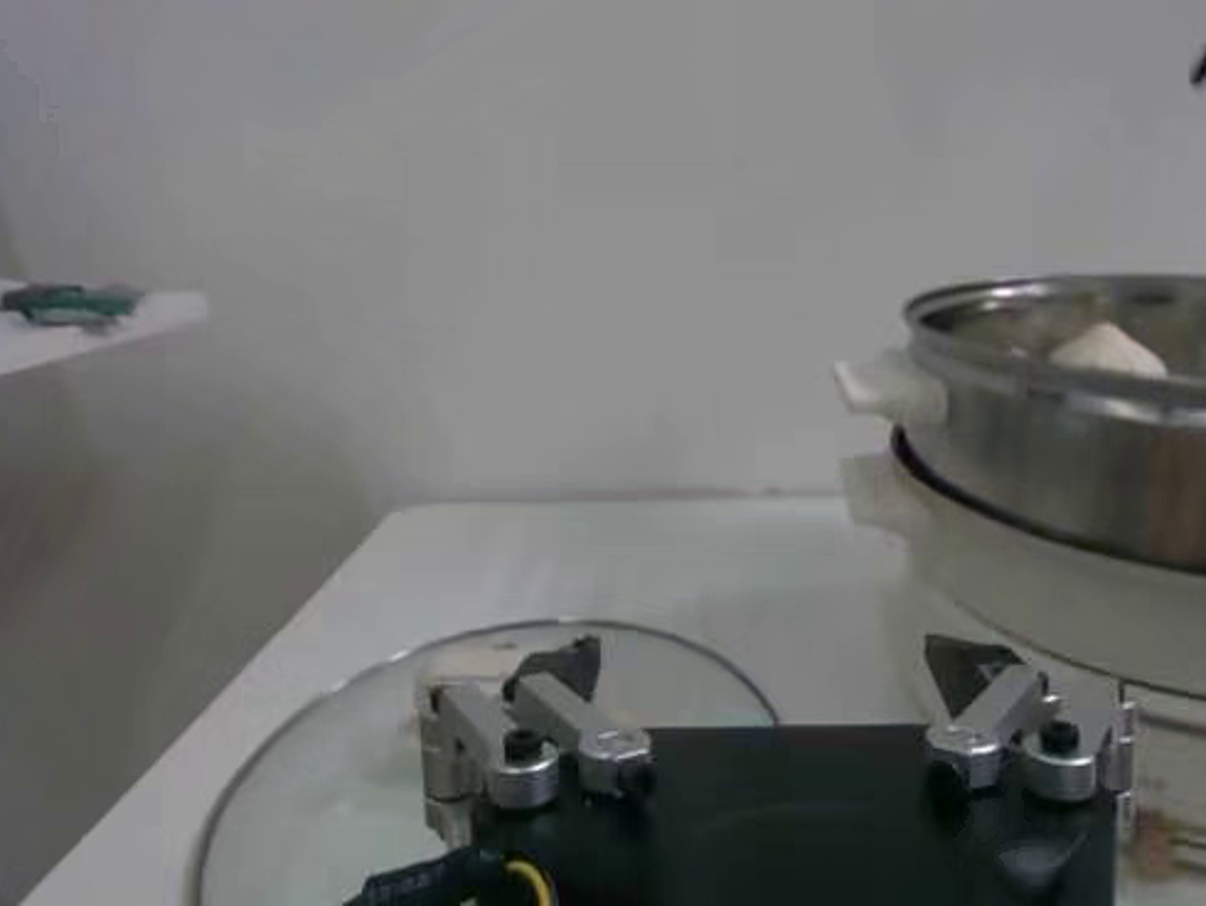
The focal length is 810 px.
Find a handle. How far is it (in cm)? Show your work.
Position in the image: (889, 387)
Endpoints: (840, 387), (943, 387)
Span in pixels = 943 - 840 = 103 px
Physical span ≈ 4.8 cm
Distance from the camera = focal length × physical span / span in pixels = 810 × 4.8 / 103 = 37.7 cm
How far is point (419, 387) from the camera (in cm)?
71.7
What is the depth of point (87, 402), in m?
0.72
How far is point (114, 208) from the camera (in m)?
0.66
